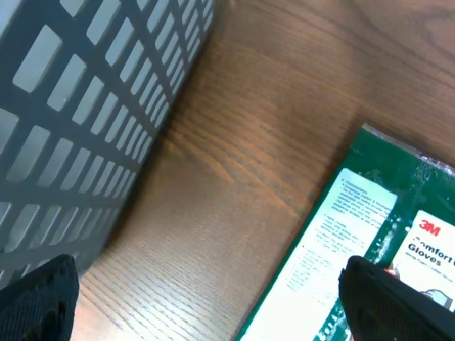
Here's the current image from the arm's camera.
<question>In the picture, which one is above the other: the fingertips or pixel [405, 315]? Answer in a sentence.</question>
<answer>In the picture, the fingertips are above pixel [405, 315].</answer>
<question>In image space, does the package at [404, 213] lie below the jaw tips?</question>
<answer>No.</answer>
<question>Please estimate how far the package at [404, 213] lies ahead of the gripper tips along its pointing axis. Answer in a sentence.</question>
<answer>Ignoring sideways offset, the package at [404, 213] is ahead of the fingertips along the gripper's axis by 0.160 m.</answer>
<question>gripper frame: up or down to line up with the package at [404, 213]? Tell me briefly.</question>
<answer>Go down.</answer>
